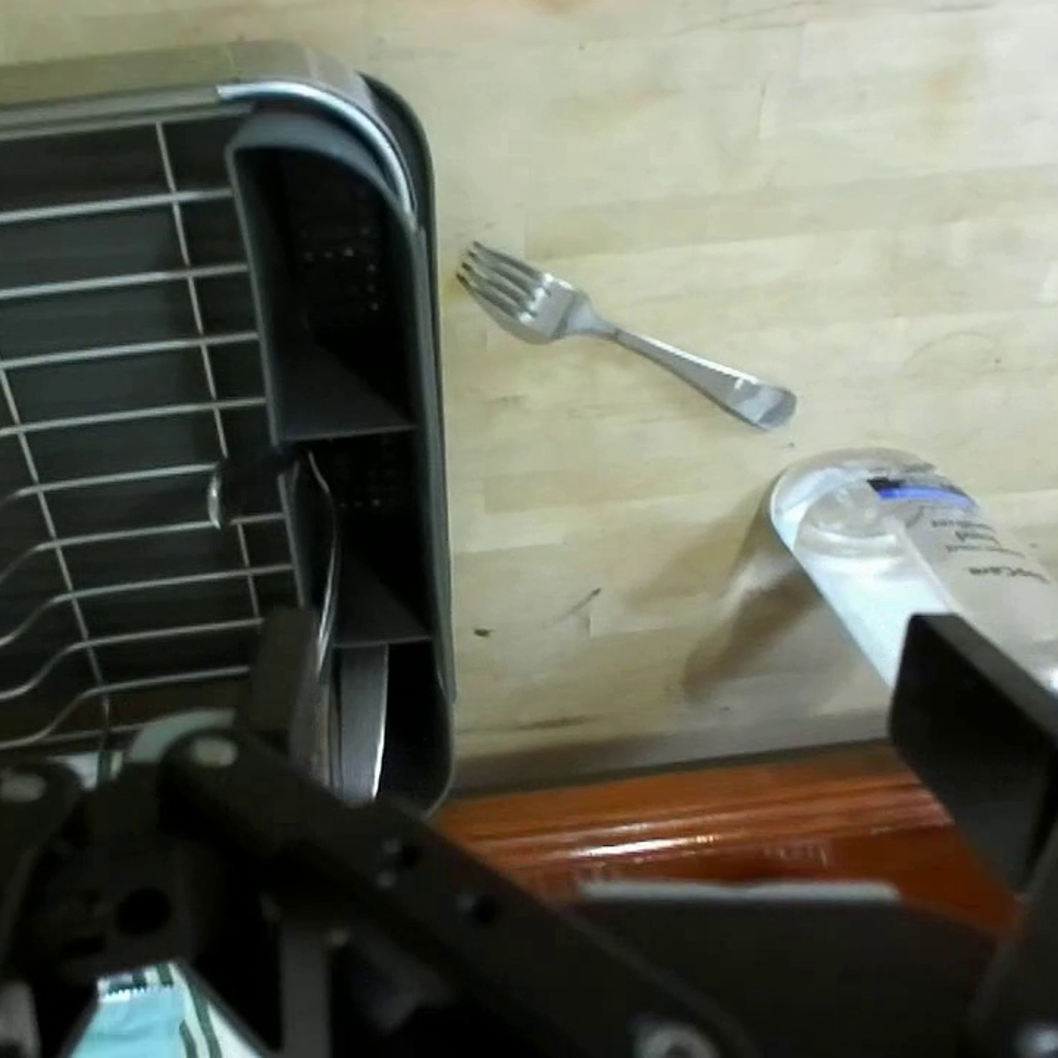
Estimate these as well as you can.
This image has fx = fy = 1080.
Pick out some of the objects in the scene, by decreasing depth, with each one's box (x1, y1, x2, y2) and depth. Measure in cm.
1. metal fork: [457, 242, 796, 431]; 50.0 cm
2. silver utensil: [335, 645, 388, 804]; 47.5 cm

